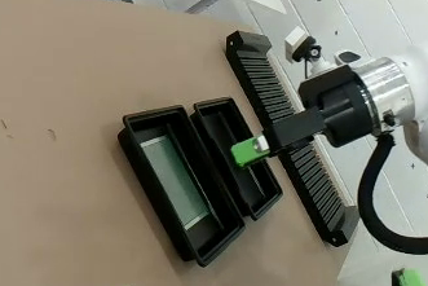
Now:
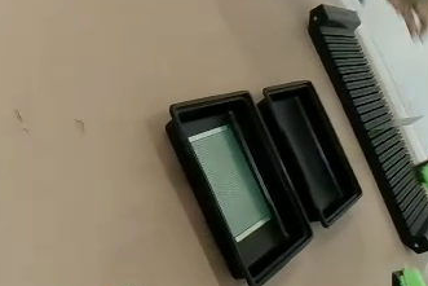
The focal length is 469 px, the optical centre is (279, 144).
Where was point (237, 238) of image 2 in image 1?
[185, 228]
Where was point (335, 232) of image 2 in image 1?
[262, 225]
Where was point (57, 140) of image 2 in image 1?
[36, 145]
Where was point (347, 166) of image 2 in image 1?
[268, 170]
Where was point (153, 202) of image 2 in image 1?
[114, 197]
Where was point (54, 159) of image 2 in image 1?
[35, 161]
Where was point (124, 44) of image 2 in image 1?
[80, 67]
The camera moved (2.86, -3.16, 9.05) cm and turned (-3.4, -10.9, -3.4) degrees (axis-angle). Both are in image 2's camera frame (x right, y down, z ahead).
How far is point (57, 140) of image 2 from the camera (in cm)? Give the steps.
Match in image 1: (36, 145)
Lens distortion: too large to triangulate
Depth by eye ~ 34.4 cm
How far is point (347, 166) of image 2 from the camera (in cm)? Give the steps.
Match in image 1: (268, 170)
Lens distortion: small
Corrected for the turn = (268, 170) rotated by (3.4, 10.9, 3.4) degrees = (357, 144)
Shift in y = 144 - 166 = -22 px
Pixels from centre = 144 - 144 = 0 px
Depth = (focal length * move down - pixels from centre * move ahead) / shift = (469 * (-3.16) - 0 * 9.05) / (-22) = (-1482.04 - 0) / (-22) = -1482.04 / (-22) = 67.4 cm
